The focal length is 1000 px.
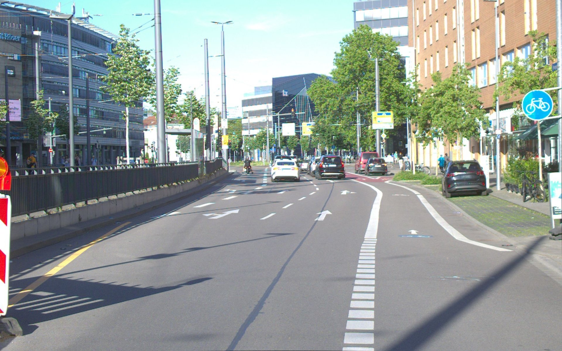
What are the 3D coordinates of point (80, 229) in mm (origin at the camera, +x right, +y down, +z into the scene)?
(-4191, 1209, 21155)

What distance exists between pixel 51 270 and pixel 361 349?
693cm

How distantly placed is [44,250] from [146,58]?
1918 cm

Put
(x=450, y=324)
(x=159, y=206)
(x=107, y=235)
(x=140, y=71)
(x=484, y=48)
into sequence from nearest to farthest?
(x=450, y=324), (x=107, y=235), (x=159, y=206), (x=140, y=71), (x=484, y=48)

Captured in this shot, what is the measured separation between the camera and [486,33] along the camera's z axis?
73.7 meters

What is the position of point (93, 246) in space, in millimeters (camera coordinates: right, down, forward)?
(-3423, 1357, 18469)

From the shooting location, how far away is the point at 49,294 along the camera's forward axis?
1150 cm

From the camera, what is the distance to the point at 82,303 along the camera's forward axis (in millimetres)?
10940

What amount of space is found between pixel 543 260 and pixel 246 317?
7.78 m

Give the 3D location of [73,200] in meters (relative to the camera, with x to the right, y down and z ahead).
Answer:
(-4.60, 0.63, 22.40)

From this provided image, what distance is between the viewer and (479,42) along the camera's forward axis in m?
76.1

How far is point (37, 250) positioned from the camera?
16616mm

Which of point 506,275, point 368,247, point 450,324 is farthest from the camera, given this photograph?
point 368,247

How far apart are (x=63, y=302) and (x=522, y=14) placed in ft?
184

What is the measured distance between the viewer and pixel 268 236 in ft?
70.6

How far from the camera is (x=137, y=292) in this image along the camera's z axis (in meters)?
11.8

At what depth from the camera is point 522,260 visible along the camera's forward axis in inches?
642

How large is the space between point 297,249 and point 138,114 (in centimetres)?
1881

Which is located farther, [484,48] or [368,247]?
[484,48]

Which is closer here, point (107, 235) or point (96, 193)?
point (107, 235)

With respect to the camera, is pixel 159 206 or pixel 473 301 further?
pixel 159 206

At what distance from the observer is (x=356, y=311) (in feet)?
34.1

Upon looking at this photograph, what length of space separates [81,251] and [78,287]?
5.07 m
